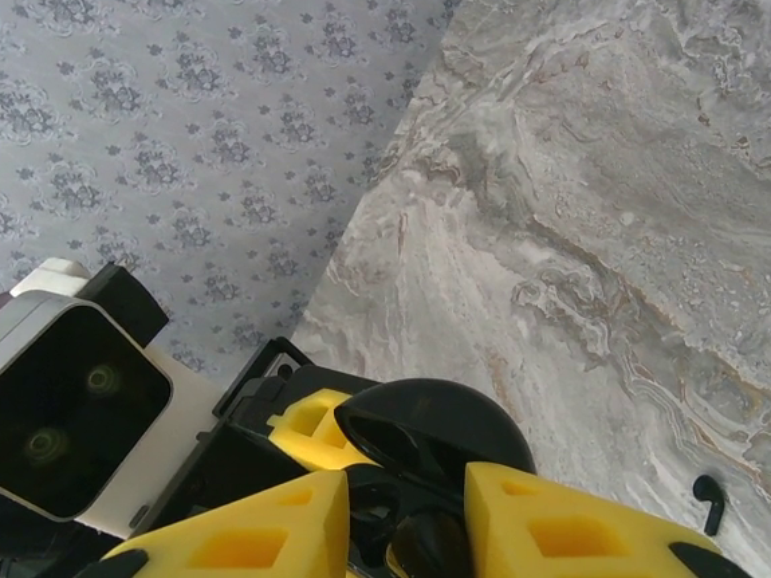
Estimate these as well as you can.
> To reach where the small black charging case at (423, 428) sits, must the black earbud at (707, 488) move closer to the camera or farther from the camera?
Closer.
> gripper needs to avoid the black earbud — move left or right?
Left.
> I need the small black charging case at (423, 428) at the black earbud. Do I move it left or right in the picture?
Right.
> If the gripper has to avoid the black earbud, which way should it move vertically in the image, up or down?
Up.
